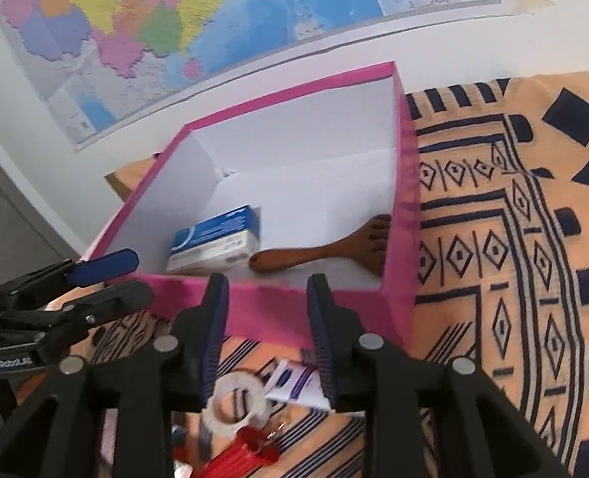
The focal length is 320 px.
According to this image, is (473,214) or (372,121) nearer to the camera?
(473,214)

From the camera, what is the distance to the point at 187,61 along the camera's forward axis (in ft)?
1.242

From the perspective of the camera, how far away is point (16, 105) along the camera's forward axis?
0.619 m

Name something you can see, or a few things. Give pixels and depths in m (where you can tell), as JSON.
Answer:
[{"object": "tape ring", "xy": [238, 402]}, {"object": "tube", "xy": [293, 383], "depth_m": 0.214}, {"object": "tassel", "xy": [238, 462], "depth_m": 0.176}]

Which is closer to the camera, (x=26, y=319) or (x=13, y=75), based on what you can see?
(x=26, y=319)

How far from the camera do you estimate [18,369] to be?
0.324ft

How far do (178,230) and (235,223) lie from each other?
10.4cm

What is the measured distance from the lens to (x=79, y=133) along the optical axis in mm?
606

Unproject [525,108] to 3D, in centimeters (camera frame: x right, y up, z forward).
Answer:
(24.6, 12.5, 24.3)

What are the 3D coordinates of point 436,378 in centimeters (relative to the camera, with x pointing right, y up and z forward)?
(3.6, -3.6, 6.9)

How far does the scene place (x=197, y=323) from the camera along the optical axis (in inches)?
3.40

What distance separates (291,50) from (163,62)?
208 mm

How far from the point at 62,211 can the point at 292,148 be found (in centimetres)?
123.4

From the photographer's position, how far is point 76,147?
662 millimetres

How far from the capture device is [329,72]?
0.337m

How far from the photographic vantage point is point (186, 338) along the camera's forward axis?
8.0 centimetres

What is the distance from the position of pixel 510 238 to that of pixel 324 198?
0.201 metres

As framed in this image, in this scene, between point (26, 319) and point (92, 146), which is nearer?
point (26, 319)
